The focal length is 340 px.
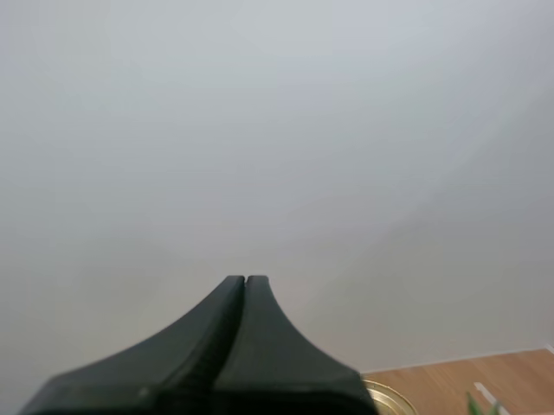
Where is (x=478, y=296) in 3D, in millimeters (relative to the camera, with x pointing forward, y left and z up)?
(523, -308, -146)

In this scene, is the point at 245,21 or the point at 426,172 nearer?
the point at 245,21

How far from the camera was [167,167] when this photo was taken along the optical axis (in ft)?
1.28

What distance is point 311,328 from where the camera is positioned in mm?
502

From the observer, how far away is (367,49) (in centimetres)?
37.4

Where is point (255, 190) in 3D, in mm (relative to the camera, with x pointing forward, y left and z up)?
(414, 31, 15)

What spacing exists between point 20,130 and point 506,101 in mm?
564

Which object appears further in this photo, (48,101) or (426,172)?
(426,172)

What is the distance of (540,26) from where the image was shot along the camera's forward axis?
1.283 ft

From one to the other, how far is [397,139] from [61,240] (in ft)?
1.40

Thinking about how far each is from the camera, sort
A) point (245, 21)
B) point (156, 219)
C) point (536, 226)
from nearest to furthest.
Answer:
point (245, 21)
point (156, 219)
point (536, 226)

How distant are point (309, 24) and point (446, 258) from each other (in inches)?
14.46

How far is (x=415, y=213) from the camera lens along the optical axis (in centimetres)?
45.6

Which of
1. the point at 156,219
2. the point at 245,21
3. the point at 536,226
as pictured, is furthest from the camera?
the point at 536,226

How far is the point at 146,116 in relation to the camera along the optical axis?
1.203 ft

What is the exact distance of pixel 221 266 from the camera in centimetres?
44.5

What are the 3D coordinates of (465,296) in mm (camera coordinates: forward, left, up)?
(520, -285, -147)

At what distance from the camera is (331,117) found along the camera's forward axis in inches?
15.58

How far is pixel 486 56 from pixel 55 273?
58.6cm

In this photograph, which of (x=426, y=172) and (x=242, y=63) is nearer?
(x=242, y=63)

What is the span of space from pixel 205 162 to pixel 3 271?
283 mm

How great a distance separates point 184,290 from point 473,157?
420 mm

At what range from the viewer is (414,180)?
17.25 inches
